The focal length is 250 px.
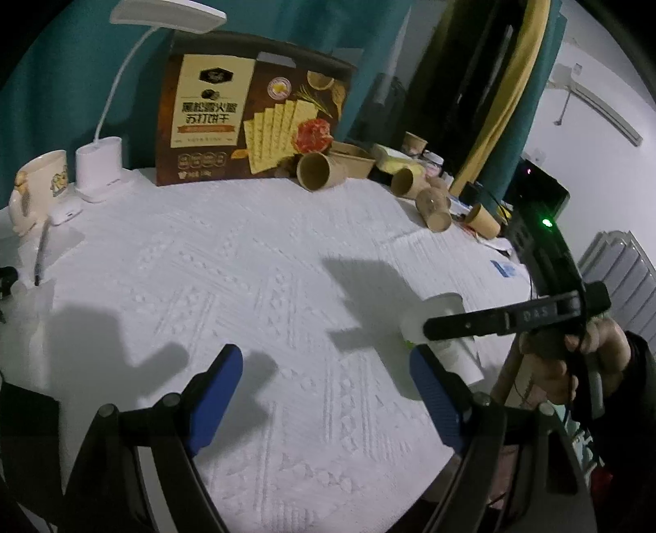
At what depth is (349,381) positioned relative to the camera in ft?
0.654

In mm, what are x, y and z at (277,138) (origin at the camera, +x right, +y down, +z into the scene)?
(-82, -247, 388)

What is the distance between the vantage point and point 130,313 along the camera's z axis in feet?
0.558

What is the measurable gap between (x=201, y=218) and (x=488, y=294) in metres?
0.474

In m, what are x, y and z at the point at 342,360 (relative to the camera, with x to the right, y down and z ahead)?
(0.016, 0.071, 0.213)

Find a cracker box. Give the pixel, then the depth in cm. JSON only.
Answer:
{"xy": [247, 110], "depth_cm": 31.8}

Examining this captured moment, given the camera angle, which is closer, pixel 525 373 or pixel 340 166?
pixel 340 166

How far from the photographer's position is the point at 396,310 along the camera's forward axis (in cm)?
28.2

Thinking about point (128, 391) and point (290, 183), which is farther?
point (290, 183)

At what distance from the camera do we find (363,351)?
0.226 m

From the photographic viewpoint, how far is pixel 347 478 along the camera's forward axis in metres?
0.137

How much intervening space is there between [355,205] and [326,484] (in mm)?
431

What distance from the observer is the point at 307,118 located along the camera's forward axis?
38.6 cm

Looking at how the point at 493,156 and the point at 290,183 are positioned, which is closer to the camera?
the point at 290,183

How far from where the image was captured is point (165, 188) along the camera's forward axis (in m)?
0.323

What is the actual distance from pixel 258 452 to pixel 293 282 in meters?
0.171

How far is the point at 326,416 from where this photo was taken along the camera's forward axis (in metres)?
0.171

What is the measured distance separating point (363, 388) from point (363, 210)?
1.103 ft
